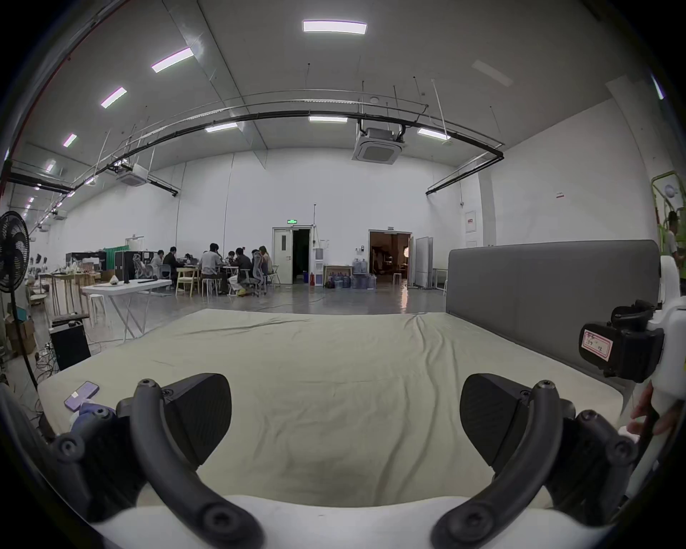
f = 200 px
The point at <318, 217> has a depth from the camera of 705 centimetres.
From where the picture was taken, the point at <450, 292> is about 143 centimetres away.
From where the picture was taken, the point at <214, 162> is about 642 centimetres away.
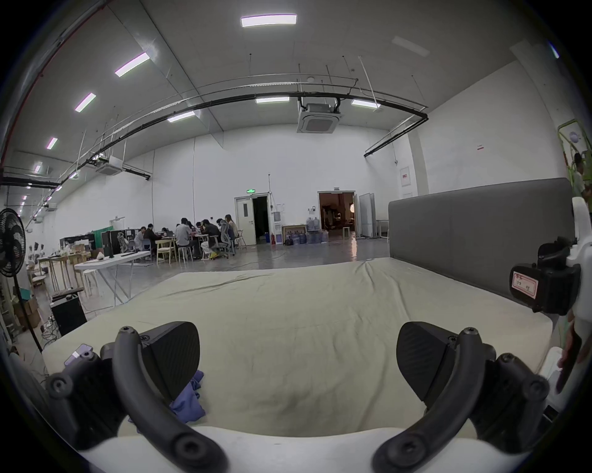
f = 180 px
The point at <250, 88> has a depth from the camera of 406 centimetres.
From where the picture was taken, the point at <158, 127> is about 478 centimetres away.
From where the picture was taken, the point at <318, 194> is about 718 centimetres away.
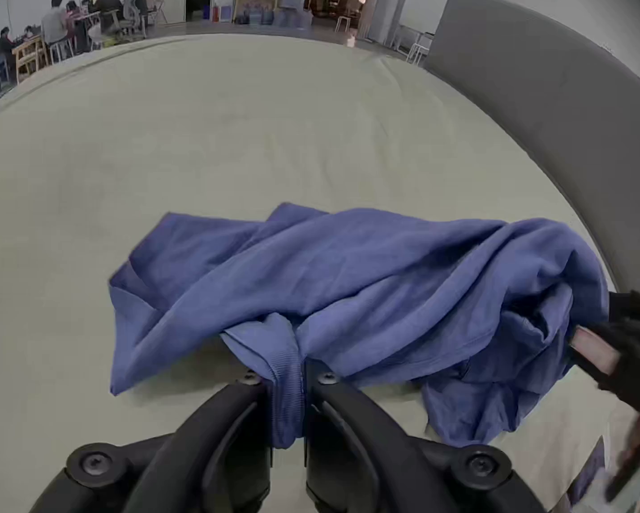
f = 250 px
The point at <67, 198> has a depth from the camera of 17 centimetres.
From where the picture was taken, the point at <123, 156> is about 22 centimetres away.
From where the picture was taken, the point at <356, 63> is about 67 centimetres away.
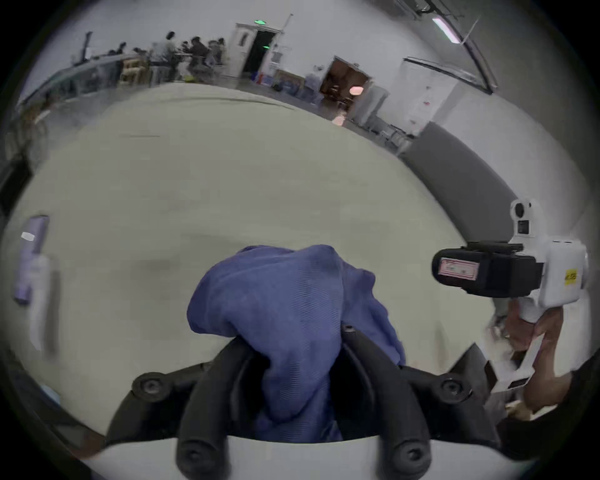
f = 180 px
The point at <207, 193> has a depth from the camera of 26 centimetres.
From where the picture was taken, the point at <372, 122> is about 541 centimetres away.
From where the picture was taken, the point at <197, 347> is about 14 centimetres away.
